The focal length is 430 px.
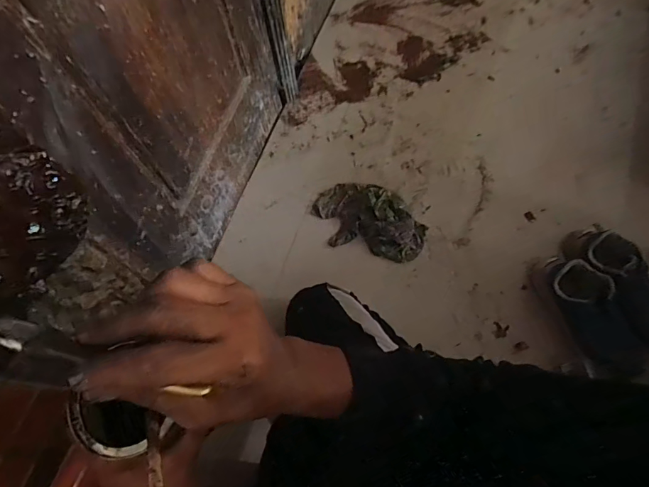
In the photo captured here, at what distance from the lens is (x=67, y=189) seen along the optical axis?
33.1cm

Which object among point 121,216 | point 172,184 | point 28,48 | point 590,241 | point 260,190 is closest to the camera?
point 28,48

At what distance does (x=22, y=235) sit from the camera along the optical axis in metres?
0.298

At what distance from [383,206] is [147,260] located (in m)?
0.496

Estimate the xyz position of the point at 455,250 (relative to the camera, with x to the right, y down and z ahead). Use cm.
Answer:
(28.7, 1.5, 93.8)

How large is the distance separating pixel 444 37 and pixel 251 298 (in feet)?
3.674

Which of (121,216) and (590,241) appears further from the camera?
(590,241)

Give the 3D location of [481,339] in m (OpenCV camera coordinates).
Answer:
(0.316, 0.193, 0.862)

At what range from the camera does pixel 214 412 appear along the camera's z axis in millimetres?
260

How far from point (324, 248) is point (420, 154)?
0.334m

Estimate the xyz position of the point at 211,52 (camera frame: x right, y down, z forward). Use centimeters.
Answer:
(-19.5, -32.8, 73.8)

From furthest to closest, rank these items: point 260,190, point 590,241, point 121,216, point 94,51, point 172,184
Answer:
point 260,190 > point 590,241 > point 172,184 > point 121,216 > point 94,51

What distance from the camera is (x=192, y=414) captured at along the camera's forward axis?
10.21 inches

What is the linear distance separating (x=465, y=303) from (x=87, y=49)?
0.777 meters

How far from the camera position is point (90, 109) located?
0.531 meters

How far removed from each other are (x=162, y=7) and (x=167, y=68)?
0.264ft

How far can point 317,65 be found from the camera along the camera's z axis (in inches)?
44.99

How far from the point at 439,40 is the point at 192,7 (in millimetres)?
743

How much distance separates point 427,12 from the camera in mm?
1200

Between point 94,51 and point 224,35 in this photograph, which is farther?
point 224,35

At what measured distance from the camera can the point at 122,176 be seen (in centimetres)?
62.0

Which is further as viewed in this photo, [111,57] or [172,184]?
[172,184]

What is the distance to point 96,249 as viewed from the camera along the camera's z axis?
463mm
